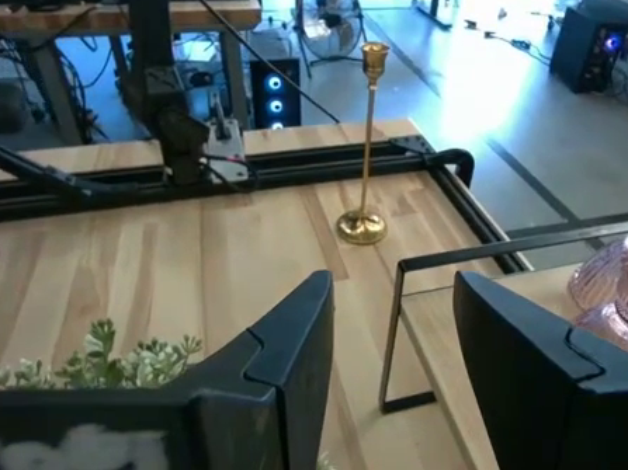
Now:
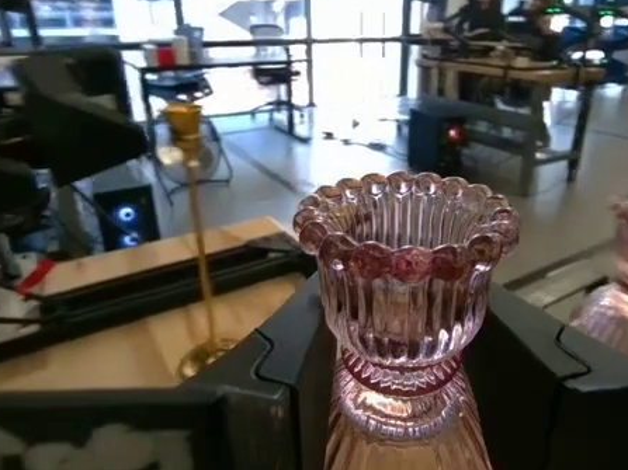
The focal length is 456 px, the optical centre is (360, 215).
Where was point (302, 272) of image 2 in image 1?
[429, 172]
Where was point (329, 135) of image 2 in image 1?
[472, 24]
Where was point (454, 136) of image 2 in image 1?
[610, 46]
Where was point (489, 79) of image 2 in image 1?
out of view
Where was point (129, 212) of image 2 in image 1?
[277, 81]
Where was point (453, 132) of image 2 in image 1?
[610, 41]
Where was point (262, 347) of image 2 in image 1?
on the gripper
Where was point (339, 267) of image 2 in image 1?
moved
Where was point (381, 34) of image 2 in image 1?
out of view
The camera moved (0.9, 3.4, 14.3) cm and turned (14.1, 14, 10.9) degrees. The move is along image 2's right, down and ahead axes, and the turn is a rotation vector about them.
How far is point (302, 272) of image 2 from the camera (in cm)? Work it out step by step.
Match in image 1: (429, 172)
Lens distortion: small
With the camera's turn undone = (429, 172) rotated by (-14.1, -14, -10.9) degrees = (319, 283)
Disparity in x = 319 − 302 = 17 px
Pixels from centre = 319 − 360 = -41 px
Depth = (focal length × move right − pixels from centre × move ahead) / disparity = (456 × 0.9 − (-41) × 14.3) / 17 = (410.4 − (-586.3)) / 17 = 996.7 / 17 = 58.6 cm
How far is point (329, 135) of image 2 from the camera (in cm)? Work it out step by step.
Match in image 1: (472, 24)
Lens distortion: small
With the camera's turn undone = (472, 24) rotated by (-14.1, -14, -10.9) degrees = (330, 142)
Disparity in y = 142 − 135 = 7 px, too small to triangulate
Depth ≈ 452.4 cm
